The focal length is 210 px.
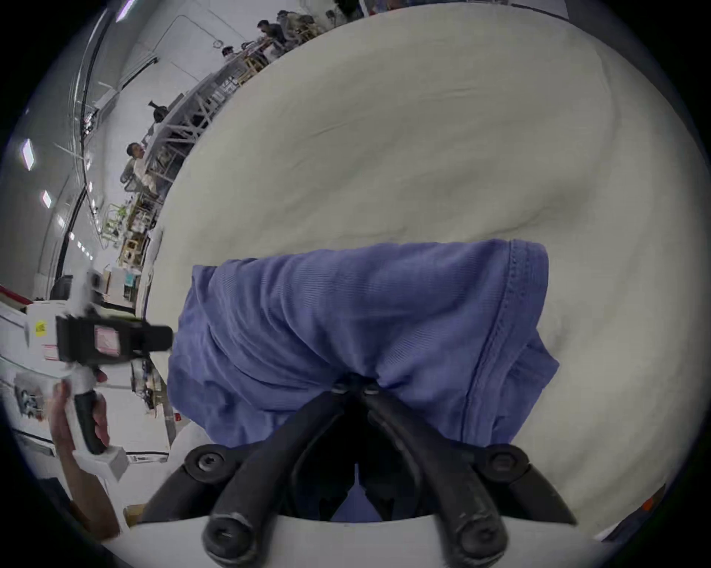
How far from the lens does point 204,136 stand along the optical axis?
24.48 inches
